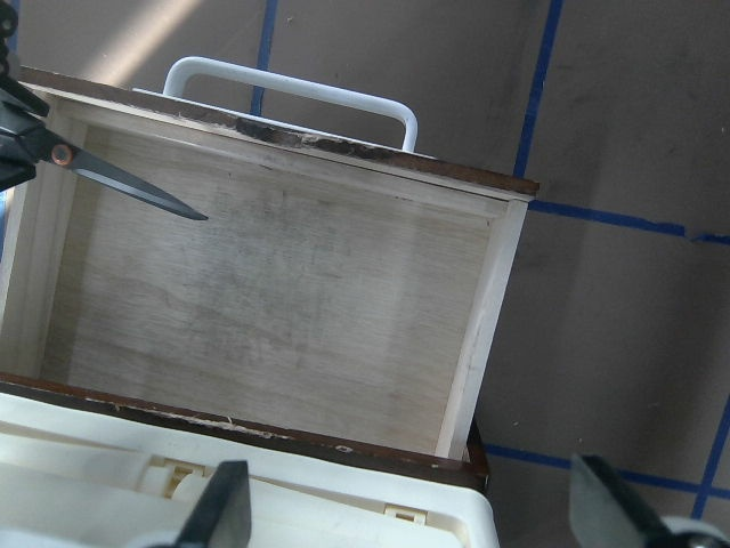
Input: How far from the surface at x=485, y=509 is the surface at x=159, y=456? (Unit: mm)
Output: About 172 millimeters.
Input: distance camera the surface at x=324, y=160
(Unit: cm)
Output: 32.8 centimeters or so.
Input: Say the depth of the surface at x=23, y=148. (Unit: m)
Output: The surface at x=23, y=148 sits about 0.268 meters away.
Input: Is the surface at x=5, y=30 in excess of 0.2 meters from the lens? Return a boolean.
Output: True
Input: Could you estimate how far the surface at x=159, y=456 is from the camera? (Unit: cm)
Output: Estimated at 27.3 centimeters.
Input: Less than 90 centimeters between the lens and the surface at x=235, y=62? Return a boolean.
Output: True
